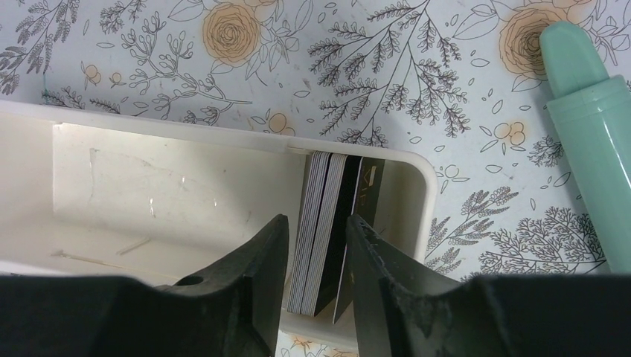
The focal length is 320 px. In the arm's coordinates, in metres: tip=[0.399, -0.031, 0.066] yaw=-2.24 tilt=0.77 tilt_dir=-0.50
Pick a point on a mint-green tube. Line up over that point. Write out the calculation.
Mint-green tube: pixel (590, 107)
Where the gripper would land: (318, 218)
Error right in the picture: about 0.129 m
Error up in the picture: about 0.053 m
Picture right, in the arm's axes = (cos(yaw), sin(yaw)) = (cos(-2.24), sin(-2.24)) = (-0.620, -0.784)
Picture up, in the arm's axes = (-sin(yaw), cos(yaw)) = (0.784, -0.620)
Move = error right * picture right + error up * picture up = 0.129 * (-0.620, -0.784) + 0.053 * (0.784, -0.620) = (-0.038, -0.134) m
Target = tip + move = (0.399, -0.031) + (-0.038, -0.134) = (0.361, -0.165) m
Distance to move = sqrt((-0.038)^2 + (-0.134)^2) = 0.139 m
Already lined up (within 0.02 m)? 0.139 >= 0.02, so no
